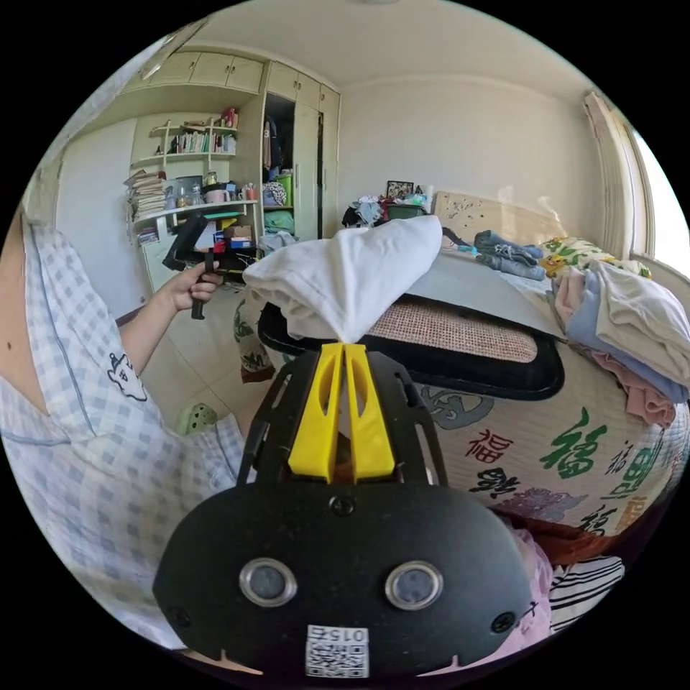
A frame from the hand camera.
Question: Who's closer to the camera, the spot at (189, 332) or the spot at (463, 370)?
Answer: The spot at (463, 370)

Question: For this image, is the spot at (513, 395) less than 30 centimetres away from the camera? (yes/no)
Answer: Yes

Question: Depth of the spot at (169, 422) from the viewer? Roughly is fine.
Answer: 64 centimetres

